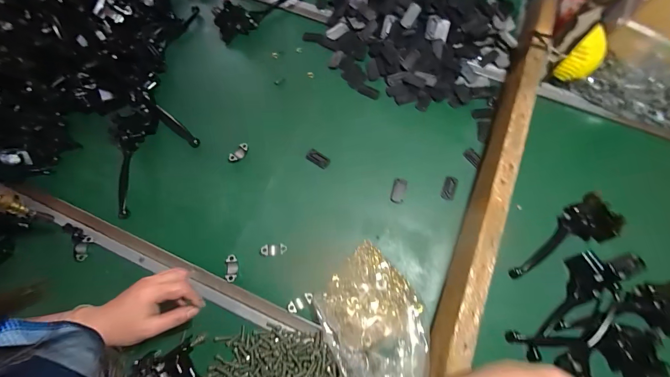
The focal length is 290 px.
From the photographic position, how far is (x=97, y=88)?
0.590m

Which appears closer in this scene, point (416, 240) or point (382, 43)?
point (416, 240)

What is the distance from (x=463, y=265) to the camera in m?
0.505

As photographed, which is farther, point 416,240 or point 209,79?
point 209,79

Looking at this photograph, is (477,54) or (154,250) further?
(477,54)

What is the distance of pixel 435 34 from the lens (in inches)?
25.99

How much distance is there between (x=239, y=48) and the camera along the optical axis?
0.689 m

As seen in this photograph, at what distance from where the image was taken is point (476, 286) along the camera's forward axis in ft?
1.345

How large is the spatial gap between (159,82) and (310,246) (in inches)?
18.80

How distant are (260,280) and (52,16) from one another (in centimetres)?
75.5

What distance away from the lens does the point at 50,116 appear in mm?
578

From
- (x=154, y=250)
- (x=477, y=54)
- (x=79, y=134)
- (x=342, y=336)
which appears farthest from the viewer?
(x=477, y=54)

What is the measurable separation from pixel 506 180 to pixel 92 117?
809 millimetres

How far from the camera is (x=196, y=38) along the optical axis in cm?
69.6

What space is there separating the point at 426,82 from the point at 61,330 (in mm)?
670

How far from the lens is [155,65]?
63.2 centimetres

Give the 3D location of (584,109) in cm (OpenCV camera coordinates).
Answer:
(54.9, -17.3, 64.5)

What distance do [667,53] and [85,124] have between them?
1196 millimetres

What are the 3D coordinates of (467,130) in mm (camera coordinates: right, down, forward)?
(272, -119, 604)

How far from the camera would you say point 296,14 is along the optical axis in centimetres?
73.2

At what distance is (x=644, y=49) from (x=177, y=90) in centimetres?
99.5

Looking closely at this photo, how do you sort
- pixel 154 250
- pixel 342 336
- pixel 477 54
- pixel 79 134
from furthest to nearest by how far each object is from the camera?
pixel 477 54, pixel 79 134, pixel 154 250, pixel 342 336

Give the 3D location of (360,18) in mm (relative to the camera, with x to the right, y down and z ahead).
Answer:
(61, -402, 693)
